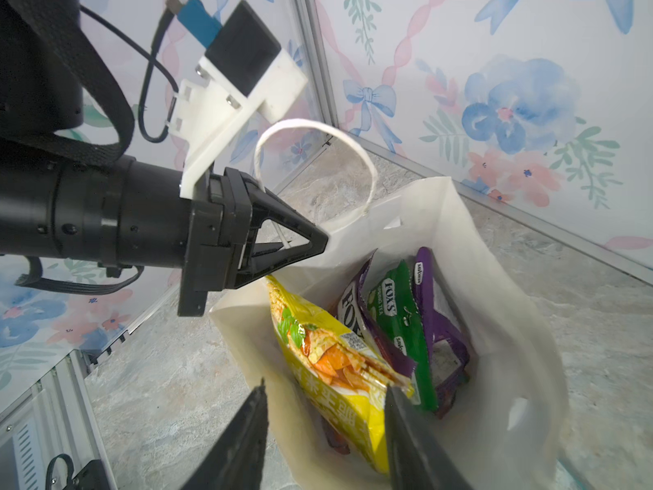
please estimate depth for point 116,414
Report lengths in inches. 17.9 in, roughly.
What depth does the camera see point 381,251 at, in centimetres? Roughly 27.6 cm.
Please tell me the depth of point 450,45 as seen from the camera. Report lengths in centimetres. Estimated at 40.4 cm.
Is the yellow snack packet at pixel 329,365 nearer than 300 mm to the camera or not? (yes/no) yes
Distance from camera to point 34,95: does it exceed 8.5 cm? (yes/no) yes
